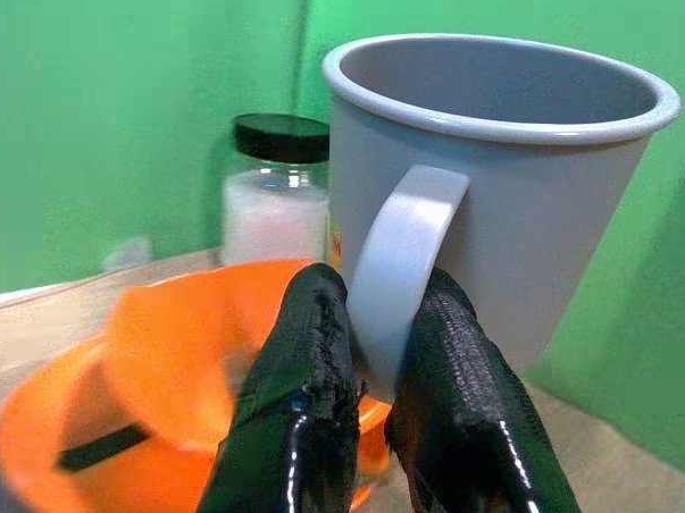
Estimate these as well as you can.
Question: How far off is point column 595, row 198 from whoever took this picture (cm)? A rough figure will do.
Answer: The camera is 9 cm from point column 595, row 198.

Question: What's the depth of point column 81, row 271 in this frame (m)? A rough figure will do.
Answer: Depth: 0.42 m.

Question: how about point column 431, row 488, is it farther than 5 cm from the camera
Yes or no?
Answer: Yes.

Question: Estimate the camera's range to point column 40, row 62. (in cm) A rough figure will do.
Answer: That's 35 cm.

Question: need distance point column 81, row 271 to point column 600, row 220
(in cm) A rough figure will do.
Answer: Straight line: 44 cm.

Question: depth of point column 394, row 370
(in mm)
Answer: Its depth is about 76 mm.

